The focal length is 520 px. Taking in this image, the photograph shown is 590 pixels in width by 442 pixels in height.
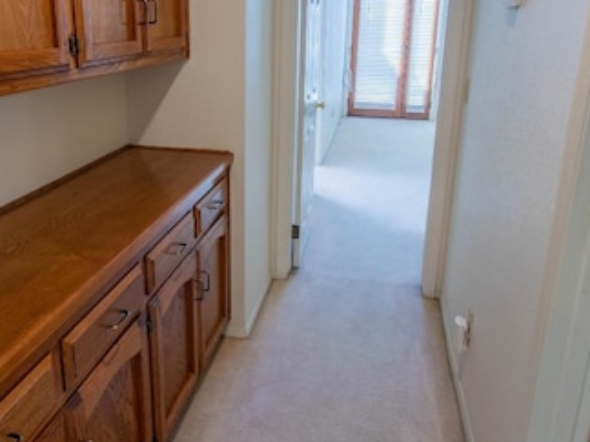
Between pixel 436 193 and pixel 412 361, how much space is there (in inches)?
34.4

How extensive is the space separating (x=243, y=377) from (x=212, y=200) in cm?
80

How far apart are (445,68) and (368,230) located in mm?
1526

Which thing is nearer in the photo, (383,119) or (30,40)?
(30,40)

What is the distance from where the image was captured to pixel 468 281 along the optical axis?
2191 millimetres

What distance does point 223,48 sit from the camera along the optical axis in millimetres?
2033

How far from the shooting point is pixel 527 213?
1.44 m

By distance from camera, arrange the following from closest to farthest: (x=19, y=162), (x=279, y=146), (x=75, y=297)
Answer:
(x=75, y=297) < (x=19, y=162) < (x=279, y=146)

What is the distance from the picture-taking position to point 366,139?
6.45 m

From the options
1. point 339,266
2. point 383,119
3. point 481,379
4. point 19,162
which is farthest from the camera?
point 383,119

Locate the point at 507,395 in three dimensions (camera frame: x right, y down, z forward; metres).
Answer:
(0.57, 0.47, 1.54)

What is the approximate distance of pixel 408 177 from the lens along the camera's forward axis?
5.03m

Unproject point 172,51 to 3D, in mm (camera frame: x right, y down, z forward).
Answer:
(-476, -655, 1890)

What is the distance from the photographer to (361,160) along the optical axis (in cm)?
553

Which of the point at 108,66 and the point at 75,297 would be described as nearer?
the point at 75,297

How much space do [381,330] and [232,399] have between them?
878 millimetres

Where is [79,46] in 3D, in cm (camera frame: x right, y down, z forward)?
(-59, -48, 132)

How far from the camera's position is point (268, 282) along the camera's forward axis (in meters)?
2.98

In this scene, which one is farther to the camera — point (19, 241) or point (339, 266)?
point (339, 266)

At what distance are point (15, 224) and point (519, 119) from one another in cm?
150

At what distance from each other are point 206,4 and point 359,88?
19.6 feet

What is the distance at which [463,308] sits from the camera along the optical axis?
2.28 m

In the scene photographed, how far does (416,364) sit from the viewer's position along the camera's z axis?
2.44 m
